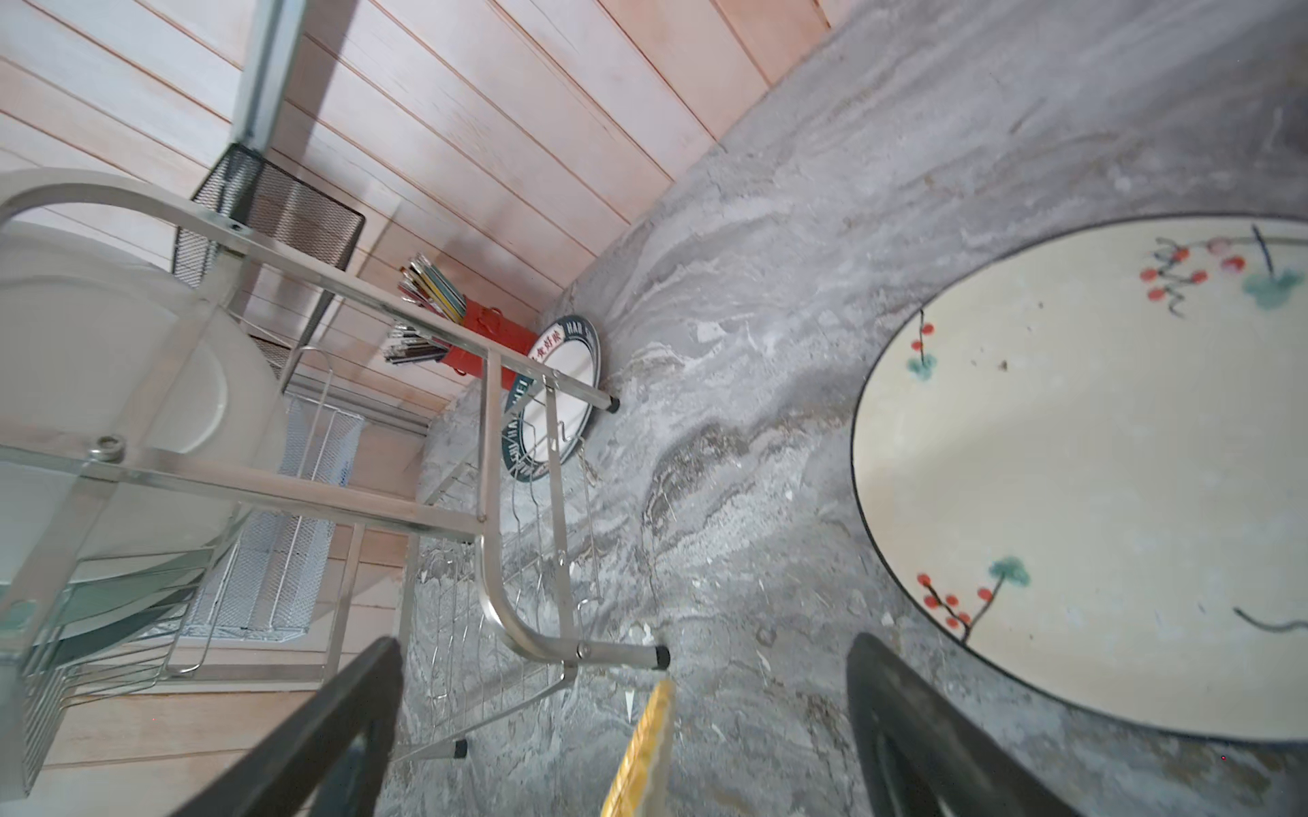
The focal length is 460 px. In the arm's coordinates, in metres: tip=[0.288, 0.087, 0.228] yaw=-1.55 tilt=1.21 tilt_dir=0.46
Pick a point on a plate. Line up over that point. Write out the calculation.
Plate: at (1083, 440)
Where the gripper would land: (954, 676)
Gap right in the image ~ 0.083 m
Gap up in the image ~ 0.085 m
Image right, in the arm's axes = (cos(yaw), sin(yaw)) = (cos(-1.55), sin(-1.55)) = (0.021, -1.000)
Image up, in the arm's axes = (-sin(yaw), cos(yaw)) = (1.000, 0.021)
Move = gap right * image right + gap up * image up = 0.083 * (0.021, -1.000) + 0.085 * (1.000, 0.021) = (0.087, -0.081) m
Goal = tip + move = (0.288, 0.087) + (0.087, -0.081) = (0.375, 0.006) m
Length of the move = sqrt(0.087**2 + (-0.081)**2) = 0.119 m
Lined up before moving (within 0.02 m)? 0.119 >= 0.02, so no
